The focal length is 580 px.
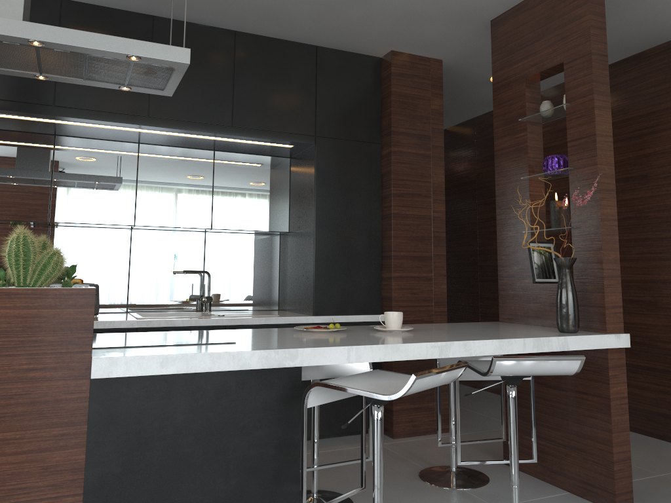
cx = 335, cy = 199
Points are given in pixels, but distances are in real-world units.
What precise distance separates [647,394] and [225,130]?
10.5ft

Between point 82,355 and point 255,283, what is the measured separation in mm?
2496

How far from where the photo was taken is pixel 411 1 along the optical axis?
327 cm

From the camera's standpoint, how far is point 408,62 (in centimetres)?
401

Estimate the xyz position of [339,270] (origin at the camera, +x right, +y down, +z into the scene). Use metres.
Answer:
(0.02, 0.46, 3.76)

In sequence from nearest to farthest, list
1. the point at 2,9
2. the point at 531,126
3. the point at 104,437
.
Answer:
the point at 104,437
the point at 2,9
the point at 531,126

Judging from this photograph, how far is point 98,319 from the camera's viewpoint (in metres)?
3.19

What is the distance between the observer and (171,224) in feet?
12.5

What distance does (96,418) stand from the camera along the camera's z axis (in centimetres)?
188

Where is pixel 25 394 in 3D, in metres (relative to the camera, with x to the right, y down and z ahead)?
(-0.88, 0.56, 1.65)

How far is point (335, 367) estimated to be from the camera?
2.48m

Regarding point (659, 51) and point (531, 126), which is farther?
point (659, 51)

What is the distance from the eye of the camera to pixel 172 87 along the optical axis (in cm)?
247

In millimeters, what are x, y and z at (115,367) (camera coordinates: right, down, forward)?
(-658, 499, 1728)

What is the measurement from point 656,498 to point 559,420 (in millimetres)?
518

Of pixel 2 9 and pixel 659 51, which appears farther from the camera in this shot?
pixel 659 51

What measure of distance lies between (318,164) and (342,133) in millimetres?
278

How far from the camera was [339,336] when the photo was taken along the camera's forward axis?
7.77ft

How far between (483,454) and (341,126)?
7.19 ft

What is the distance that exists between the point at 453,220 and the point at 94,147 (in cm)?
350

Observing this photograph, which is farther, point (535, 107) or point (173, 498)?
point (535, 107)

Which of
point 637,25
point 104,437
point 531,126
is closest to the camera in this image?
point 104,437

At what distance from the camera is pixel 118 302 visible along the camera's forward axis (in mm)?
3815
